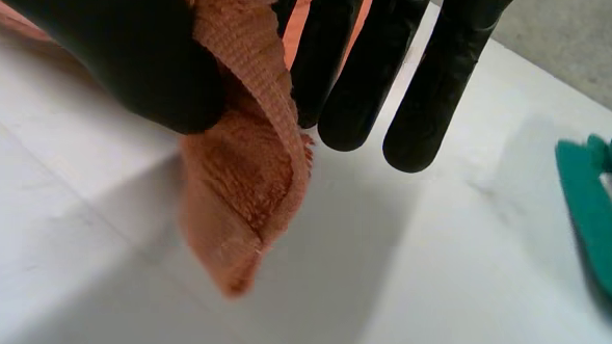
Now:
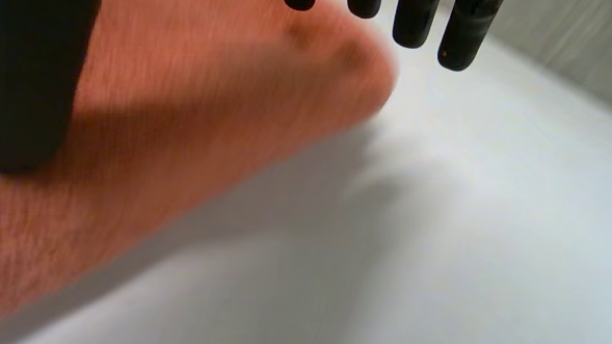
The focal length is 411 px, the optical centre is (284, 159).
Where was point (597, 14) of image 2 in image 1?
out of view
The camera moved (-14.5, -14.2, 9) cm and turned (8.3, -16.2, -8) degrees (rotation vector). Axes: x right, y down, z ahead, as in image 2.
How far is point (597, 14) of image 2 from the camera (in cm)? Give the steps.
In image 1: out of view, so can't triangulate
Depth by eye: about 48.9 cm
